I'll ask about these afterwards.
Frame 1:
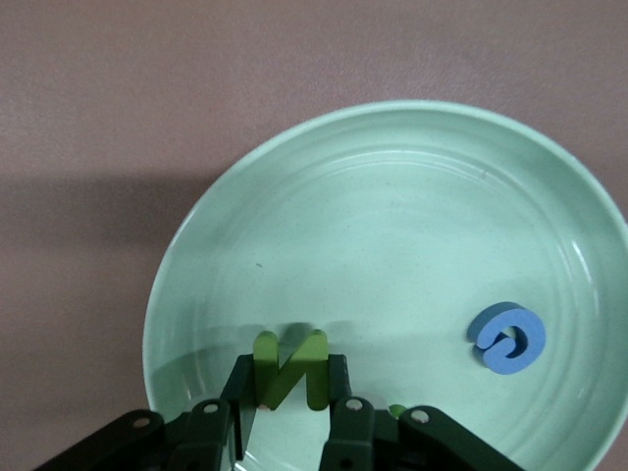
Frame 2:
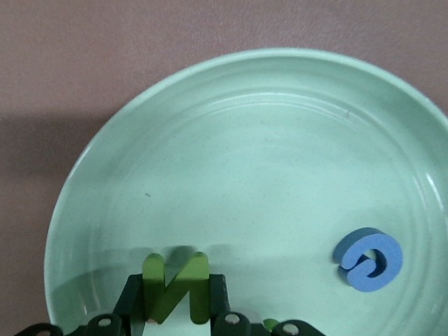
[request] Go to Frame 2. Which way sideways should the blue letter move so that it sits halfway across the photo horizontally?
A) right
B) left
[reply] B
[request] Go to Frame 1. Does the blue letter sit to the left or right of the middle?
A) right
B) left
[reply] A
